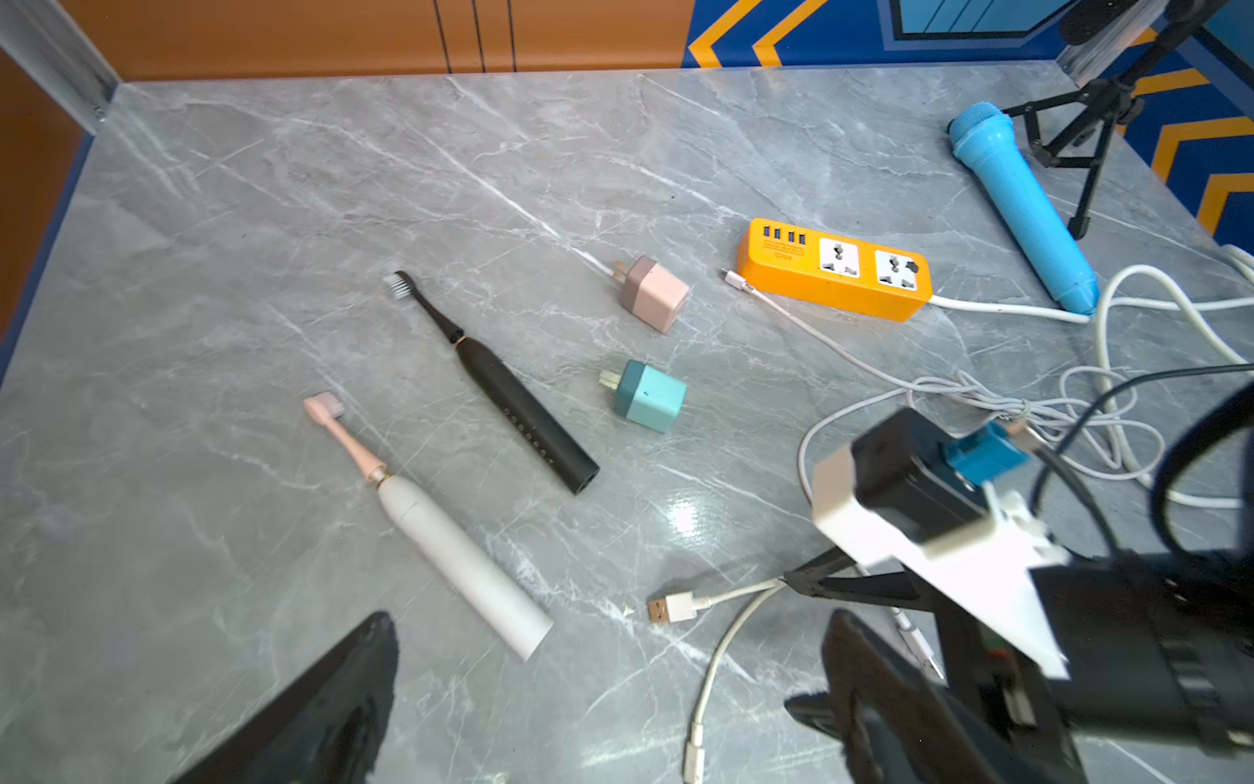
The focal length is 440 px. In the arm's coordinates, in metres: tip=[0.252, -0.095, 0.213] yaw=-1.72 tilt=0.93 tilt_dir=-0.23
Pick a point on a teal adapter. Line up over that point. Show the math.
Teal adapter: pixel (650, 393)
Going straight down, the gripper lands at: (577, 621)
Offset right in the picture ≈ 0.043 m
Offset up in the picture ≈ 0.130 m
Picture right, in the arm's axes = (cos(yaw), sin(yaw)) = (cos(-1.72), sin(-1.72)) = (-0.149, -0.989)
Picture up, in the arm's axes = (-sin(yaw), cos(yaw)) = (0.989, -0.149)
Move = offset right · picture right + offset up · picture up = 0.043 · (-0.149, -0.989) + 0.130 · (0.989, -0.149) = (0.122, -0.062) m
Target = tip + move = (0.252, -0.095) + (0.122, -0.062) = (0.374, -0.157) m
Distance to move = √(0.122² + (-0.062)²) = 0.137 m
Already lined up (within 0.02 m)? 0.137 ≥ 0.02, so no
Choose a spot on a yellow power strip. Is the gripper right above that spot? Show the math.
Yellow power strip: pixel (833, 270)
Going straight down, the gripper lands at: (577, 621)
Offset right in the picture ≈ 0.205 m
Offset up in the picture ≈ 0.247 m
Picture right, in the arm's axes = (cos(yaw), sin(yaw)) = (cos(-1.72), sin(-1.72)) = (-0.149, -0.989)
Picture up, in the arm's axes = (-sin(yaw), cos(yaw)) = (0.989, -0.149)
Move = offset right · picture right + offset up · picture up = 0.205 · (-0.149, -0.989) + 0.247 · (0.989, -0.149) = (0.214, -0.240) m
Target = tip + move = (0.252, -0.095) + (0.214, -0.240) = (0.466, -0.335) m
Distance to move = √(0.214² + (-0.240)²) = 0.322 m
Lined up (within 0.02 m)? 0.322 ≥ 0.02, so no
